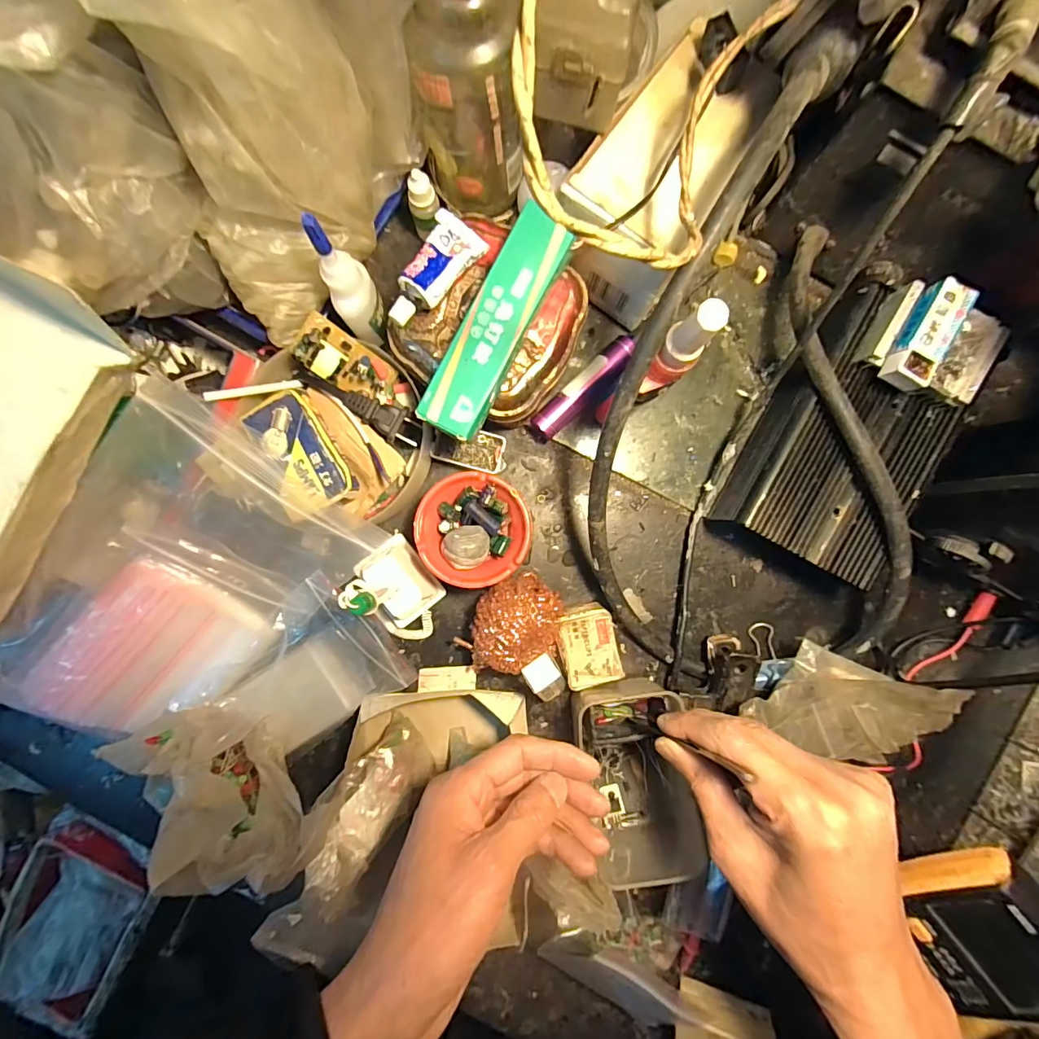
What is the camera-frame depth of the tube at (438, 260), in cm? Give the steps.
Edges: (473, 229), (390, 319)
Physical span parallel to the image plane ~ 7.6 cm
Apparent span = sqrt((473 - 390)**2 + (319 - 229)**2) = 122 px
Focal length ~ 470 px
Depth = focal length * physical span / apparent span = 470 * 7.6 / 122 = 29.3 cm
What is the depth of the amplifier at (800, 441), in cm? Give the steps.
Edges: (890, 289), (760, 537)
Physical span parallel to the image plane ~ 19.2 cm
Apparent span = sqrt((890 - 760)**2 + (537 - 289)**2) = 280 px
Depth = focal length * physical span / apparent span = 470 * 19.2 / 280 = 32.2 cm
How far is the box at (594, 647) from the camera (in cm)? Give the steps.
Edges: (578, 607), (598, 685)
Physical span parallel to the image plane ~ 6.1 cm
Apparent span = sqrt((598 - 578)**2 + (685 - 607)**2) = 81 px
Depth = focal length * physical span / apparent span = 470 * 6.1 / 81 = 35.4 cm
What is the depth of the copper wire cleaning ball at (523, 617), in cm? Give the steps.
Edges: (517, 571), (517, 675)
Physical span parallel to the image plane ~ 7.4 cm
Apparent span = 675 - 571 = 104 px
Depth = focal length * physical span / apparent span = 470 * 7.4 / 104 = 33.4 cm
